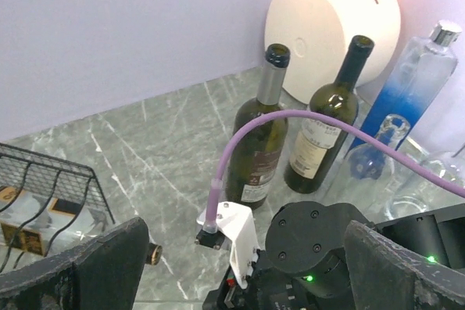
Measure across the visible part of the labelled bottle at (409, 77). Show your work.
True size ~ 7.4 cm
Edges: (394, 68), (436, 94)
Size in the image = sqrt((436 - 394)**2 + (94 - 68)**2) = 49 px
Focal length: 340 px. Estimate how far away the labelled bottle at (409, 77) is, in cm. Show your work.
Depth = focal length * true size / size in the image = 340 * 7.4 / 49 = 51.3 cm
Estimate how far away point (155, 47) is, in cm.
64.7
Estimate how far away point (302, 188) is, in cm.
62.0
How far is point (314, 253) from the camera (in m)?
0.230
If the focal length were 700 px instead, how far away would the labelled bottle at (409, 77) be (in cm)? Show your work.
Depth = focal length * true size / size in the image = 700 * 7.4 / 49 = 105.7 cm
